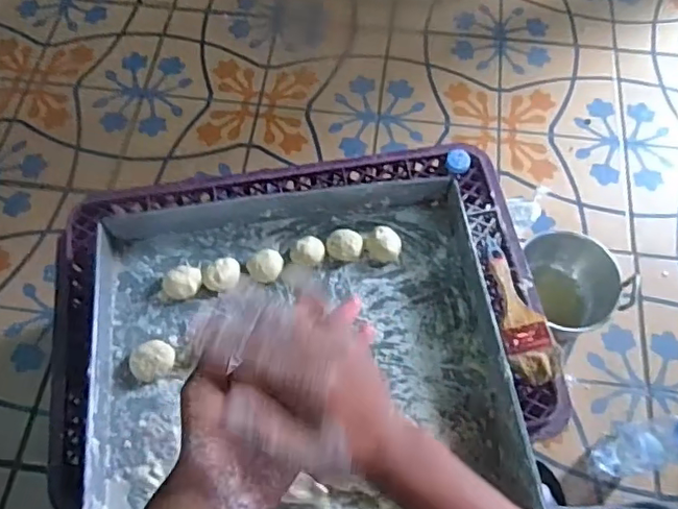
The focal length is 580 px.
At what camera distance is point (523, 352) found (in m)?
0.693

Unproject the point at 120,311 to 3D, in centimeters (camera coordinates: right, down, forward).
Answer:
(-27.3, 7.1, 72.5)

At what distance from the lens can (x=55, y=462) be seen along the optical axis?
2.190 feet

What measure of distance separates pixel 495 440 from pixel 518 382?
7.7 cm

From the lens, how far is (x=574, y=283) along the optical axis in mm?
1055

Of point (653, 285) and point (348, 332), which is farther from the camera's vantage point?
point (653, 285)

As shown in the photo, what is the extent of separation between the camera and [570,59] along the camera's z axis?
1.285 m

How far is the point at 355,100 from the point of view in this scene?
48.40 inches

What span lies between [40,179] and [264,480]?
0.980m

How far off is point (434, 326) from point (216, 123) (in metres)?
0.710

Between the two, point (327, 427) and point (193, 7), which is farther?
point (193, 7)

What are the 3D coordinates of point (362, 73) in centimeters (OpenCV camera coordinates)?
(5.1, -39.2, 125.8)

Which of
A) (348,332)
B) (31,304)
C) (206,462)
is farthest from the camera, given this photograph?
(31,304)

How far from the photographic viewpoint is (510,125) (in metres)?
1.209

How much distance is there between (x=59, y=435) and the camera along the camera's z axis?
676 millimetres

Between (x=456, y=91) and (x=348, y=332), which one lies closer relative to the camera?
(x=348, y=332)

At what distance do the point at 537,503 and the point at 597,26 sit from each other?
1147mm

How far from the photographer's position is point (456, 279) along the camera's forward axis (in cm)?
74.4

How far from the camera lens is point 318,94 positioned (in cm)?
123.7

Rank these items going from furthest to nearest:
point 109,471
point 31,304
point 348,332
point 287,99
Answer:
point 287,99 > point 31,304 > point 109,471 > point 348,332

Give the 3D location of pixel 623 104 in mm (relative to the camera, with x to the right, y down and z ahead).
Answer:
(610, -321, 1245)

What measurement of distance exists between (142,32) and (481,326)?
3.371ft

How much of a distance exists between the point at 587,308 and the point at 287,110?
2.304 ft
